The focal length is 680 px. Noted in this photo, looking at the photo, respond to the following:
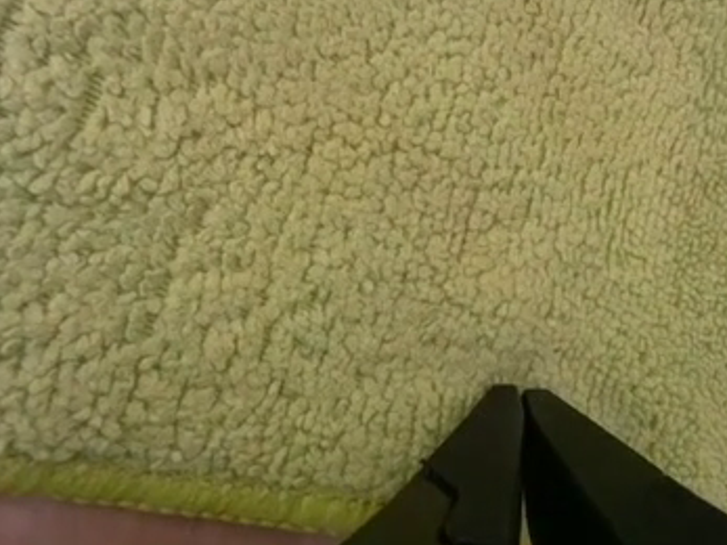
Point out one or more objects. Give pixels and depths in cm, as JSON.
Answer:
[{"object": "towel", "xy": [503, 342], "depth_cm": 9.8}]

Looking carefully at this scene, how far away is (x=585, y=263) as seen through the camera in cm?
10.2

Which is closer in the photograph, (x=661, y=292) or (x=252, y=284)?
(x=252, y=284)

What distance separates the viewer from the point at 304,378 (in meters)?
0.088

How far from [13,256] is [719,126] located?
0.106m

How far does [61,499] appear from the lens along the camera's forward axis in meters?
0.079

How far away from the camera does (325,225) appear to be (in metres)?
0.088

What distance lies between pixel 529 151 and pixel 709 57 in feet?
0.133

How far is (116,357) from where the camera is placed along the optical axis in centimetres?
8.0

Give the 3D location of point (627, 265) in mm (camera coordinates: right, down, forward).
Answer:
(43, -1, 105)

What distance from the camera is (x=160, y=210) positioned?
0.081 metres

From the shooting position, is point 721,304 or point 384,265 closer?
point 384,265

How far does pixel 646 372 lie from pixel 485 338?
3.2 cm

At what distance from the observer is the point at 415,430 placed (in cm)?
9.3

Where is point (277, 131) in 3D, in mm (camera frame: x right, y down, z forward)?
(-10, -17, 85)

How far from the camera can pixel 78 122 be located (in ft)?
0.256

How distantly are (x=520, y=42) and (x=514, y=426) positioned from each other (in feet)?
0.178
